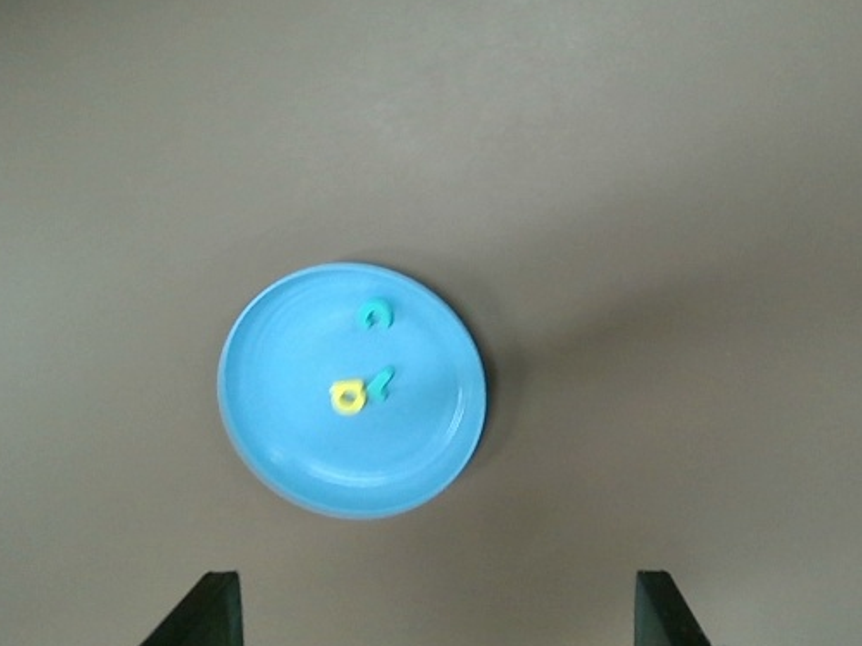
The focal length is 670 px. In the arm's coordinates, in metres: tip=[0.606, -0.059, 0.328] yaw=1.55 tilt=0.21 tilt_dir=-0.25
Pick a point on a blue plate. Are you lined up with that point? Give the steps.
Blue plate: pixel (371, 453)
Going straight down, the gripper lands at: (490, 284)
Offset right in the image ≈ -0.094 m
Offset up in the image ≈ -0.132 m
Image right, in the arm's axes = (cos(yaw), sin(yaw)) = (cos(1.55), sin(1.55)) = (0.021, 1.000)
Image up, in the arm's axes = (-sin(yaw), cos(yaw)) = (-1.000, 0.021)
Move = offset right × image right + offset up × image up = -0.094 × (0.021, 1.000) + (-0.132) × (-1.000, 0.021) = (0.130, -0.097) m
New position = tip + move = (0.606, -0.059) + (0.130, -0.097) = (0.736, -0.156) m
Distance to move = √(0.130² + (-0.097)²) = 0.162 m
Lined up (within 0.02 m)? 0.162 ≥ 0.02, so no
